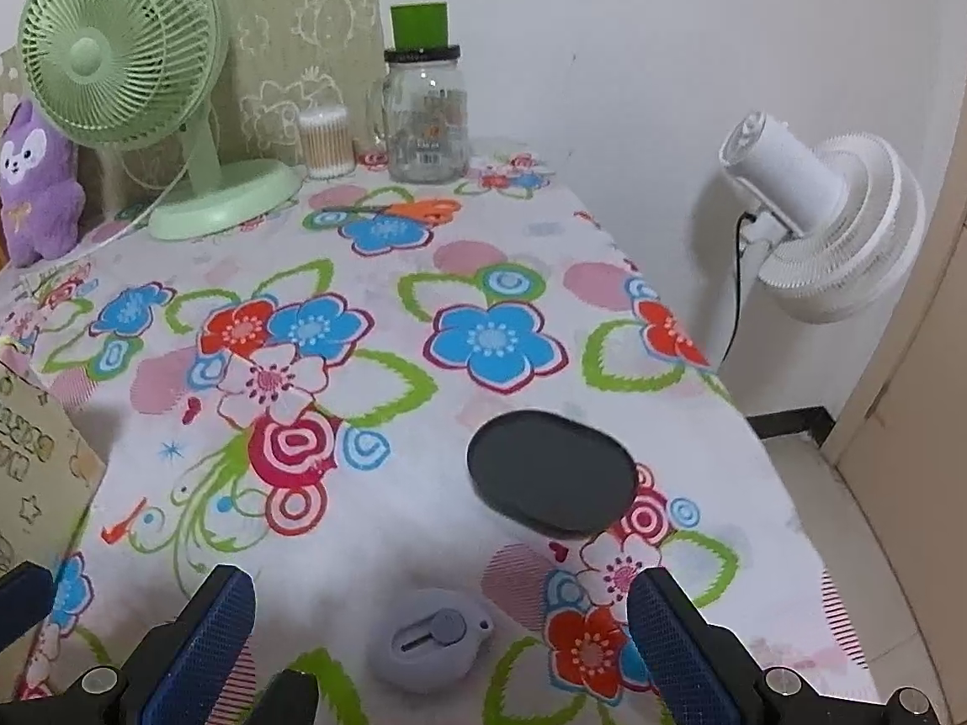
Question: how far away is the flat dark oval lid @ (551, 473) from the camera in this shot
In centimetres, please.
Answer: I'd estimate 21.2 centimetres.

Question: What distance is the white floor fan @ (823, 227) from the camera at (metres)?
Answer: Looks like 0.467 metres.

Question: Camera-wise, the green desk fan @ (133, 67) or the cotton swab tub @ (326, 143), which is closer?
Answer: That would be the green desk fan.

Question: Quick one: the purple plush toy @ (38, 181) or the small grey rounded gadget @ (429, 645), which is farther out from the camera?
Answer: I'd go with the purple plush toy.

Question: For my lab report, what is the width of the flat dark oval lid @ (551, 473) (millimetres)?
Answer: 74 millimetres wide.

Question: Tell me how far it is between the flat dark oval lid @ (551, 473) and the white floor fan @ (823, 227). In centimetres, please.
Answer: That's roughly 56.0 centimetres.

